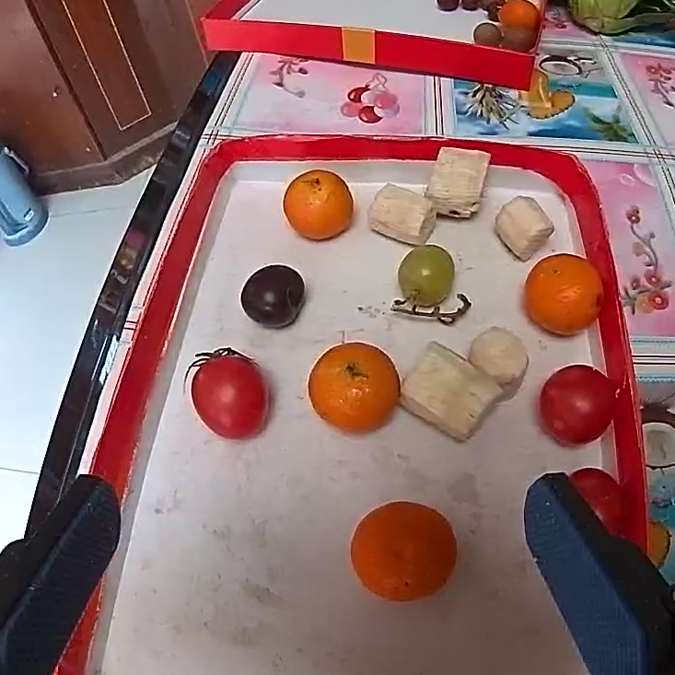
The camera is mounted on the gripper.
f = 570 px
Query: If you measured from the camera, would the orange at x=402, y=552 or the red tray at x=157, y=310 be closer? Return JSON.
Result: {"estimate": "orange"}
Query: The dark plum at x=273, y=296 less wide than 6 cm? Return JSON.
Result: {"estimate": true}
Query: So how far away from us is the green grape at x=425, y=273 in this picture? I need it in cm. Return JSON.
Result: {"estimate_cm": 24.7}
